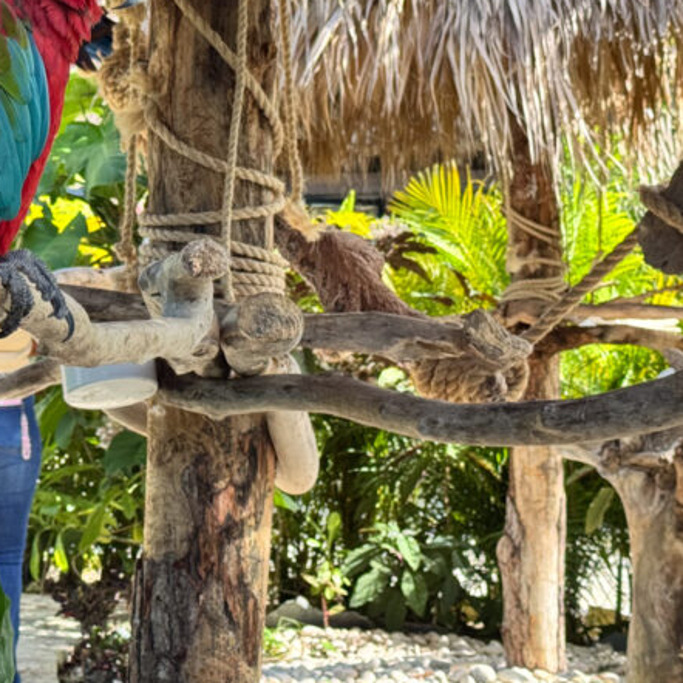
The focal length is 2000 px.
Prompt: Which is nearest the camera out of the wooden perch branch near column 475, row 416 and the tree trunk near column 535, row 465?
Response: the wooden perch branch

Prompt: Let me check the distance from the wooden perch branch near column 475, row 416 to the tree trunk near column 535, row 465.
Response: Approximately 2.25 metres.

